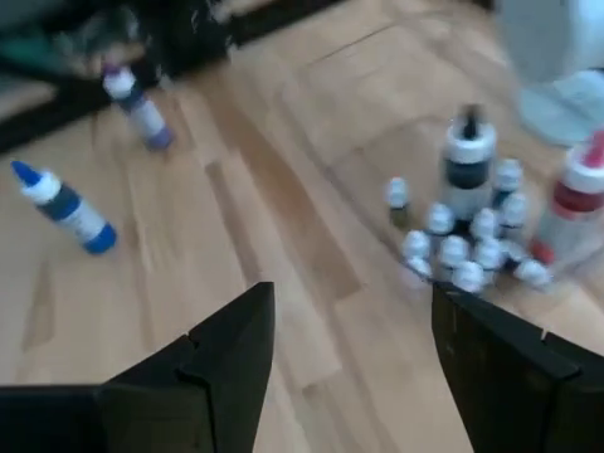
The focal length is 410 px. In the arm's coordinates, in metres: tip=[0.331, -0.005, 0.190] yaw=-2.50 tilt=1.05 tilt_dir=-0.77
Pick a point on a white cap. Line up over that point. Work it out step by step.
White cap: pixel (417, 240)
Where the gripper would land: (418, 441)
Gap right in the picture ≈ 0.019 m
Gap up in the picture ≈ 0.123 m
Picture right, in the arm's axes = (cos(yaw), sin(yaw)) = (cos(-2.50), sin(-2.50)) = (-0.801, -0.598)
Picture up, in the arm's axes = (-sin(yaw), cos(yaw)) = (0.598, -0.801)
Move = gap right × picture right + gap up × picture up = 0.019 × (-0.801, -0.598) + 0.123 × (0.598, -0.801) = (0.058, -0.110) m
New position = tip + move = (0.331, -0.005) + (0.058, -0.110) = (0.389, -0.115) m
Length of the move = √(0.058² + (-0.110)²) = 0.124 m
Lined up already (within 0.02 m)? 0.124 ≥ 0.02, so no
